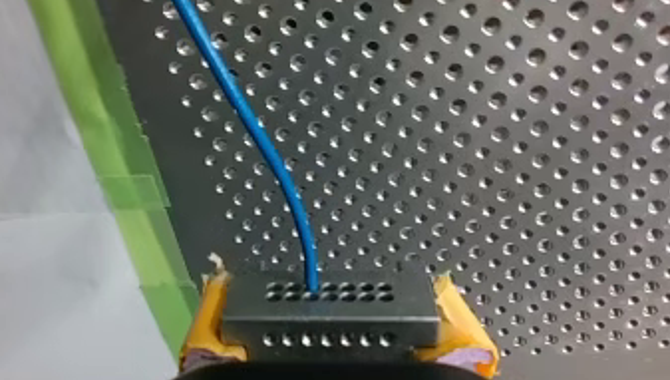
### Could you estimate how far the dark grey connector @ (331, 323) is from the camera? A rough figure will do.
11 cm

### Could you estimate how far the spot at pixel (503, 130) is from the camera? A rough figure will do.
34 cm

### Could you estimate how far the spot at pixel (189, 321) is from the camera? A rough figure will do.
45 cm

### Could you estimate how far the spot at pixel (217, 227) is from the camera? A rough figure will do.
39 cm

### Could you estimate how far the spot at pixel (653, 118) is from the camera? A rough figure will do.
32 cm

